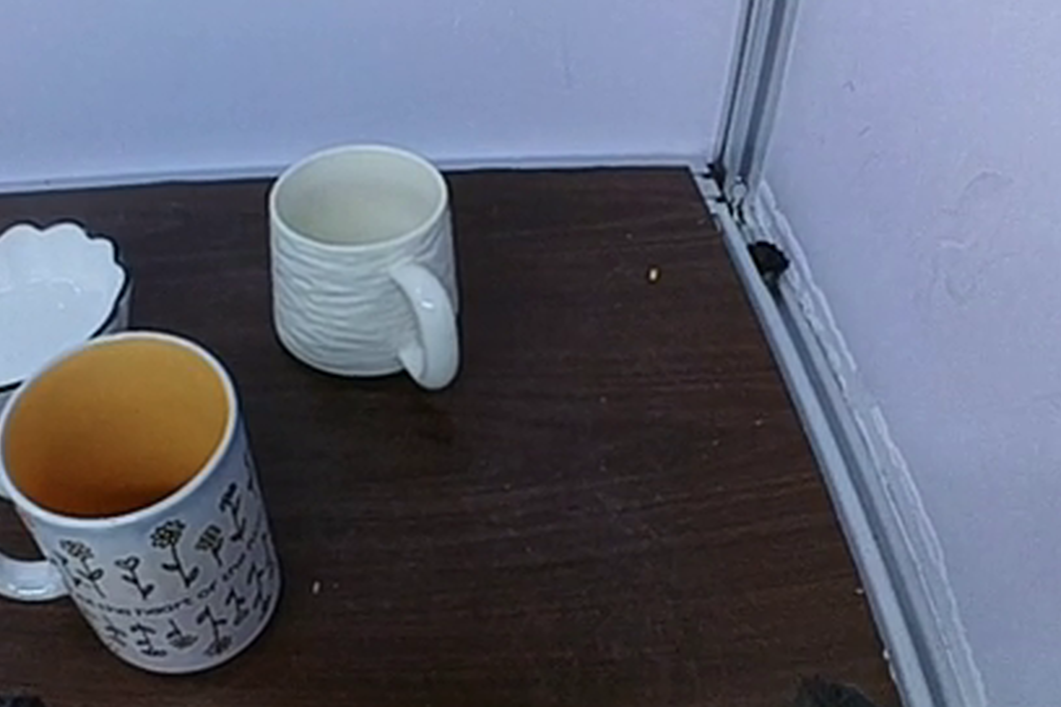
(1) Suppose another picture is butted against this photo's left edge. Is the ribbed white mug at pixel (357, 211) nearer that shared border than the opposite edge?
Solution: yes
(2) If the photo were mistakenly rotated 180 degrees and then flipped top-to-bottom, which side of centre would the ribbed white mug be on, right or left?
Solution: right
